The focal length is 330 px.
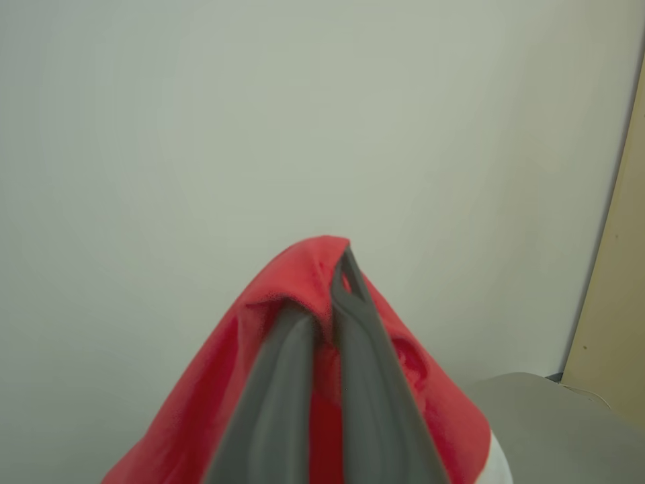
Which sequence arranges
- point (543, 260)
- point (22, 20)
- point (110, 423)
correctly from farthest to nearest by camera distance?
point (543, 260), point (110, 423), point (22, 20)

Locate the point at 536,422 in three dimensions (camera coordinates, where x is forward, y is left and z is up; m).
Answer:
(0.645, -0.433, -0.364)

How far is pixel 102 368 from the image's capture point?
650 millimetres

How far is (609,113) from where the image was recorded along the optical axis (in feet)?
3.691

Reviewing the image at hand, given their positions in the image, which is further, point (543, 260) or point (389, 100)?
point (543, 260)

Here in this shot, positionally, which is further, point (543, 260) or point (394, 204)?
point (543, 260)

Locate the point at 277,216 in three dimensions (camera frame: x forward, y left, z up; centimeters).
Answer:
(74.3, 9.9, 5.5)

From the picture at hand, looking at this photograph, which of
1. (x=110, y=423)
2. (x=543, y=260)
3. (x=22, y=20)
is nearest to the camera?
(x=22, y=20)

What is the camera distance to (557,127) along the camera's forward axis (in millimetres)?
1040

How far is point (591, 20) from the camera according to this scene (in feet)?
3.368

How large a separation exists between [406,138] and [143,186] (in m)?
0.602

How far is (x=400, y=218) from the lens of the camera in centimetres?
87.1

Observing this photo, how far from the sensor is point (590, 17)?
3.355 feet

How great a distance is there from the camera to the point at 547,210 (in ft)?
3.572

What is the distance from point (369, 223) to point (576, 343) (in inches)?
38.00

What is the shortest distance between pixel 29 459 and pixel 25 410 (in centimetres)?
11.8

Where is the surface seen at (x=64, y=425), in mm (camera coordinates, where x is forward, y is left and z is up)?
(634, 540, -382)

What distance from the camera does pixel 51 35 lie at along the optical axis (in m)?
0.549

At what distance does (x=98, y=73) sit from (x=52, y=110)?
0.102 meters

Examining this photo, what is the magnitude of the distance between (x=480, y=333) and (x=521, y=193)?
452 mm

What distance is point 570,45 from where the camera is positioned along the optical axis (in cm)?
100.8

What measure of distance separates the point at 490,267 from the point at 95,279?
3.431 ft

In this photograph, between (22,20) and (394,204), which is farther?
(394,204)
